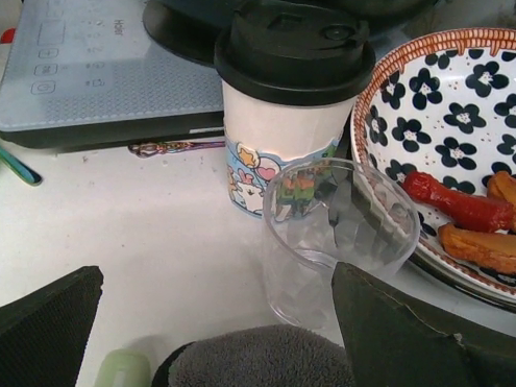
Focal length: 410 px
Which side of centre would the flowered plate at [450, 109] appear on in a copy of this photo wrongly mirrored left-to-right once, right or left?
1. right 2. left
2.
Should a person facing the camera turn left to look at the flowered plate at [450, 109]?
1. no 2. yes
2.
